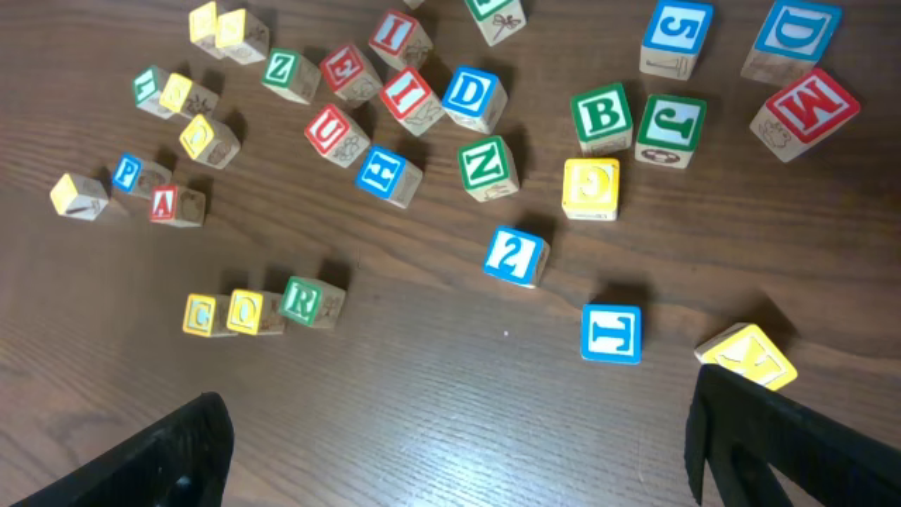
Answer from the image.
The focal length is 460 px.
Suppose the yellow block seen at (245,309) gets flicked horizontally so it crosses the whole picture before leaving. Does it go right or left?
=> Right.
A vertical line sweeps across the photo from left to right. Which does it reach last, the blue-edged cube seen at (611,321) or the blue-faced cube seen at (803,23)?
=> The blue-faced cube.
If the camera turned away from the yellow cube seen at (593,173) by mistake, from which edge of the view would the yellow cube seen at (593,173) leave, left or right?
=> Right.
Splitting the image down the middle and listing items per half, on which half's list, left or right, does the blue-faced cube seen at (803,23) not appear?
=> Left.
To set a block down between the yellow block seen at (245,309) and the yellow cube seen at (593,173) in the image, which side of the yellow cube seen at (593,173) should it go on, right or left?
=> Left.
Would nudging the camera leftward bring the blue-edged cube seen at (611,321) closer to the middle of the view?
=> No.
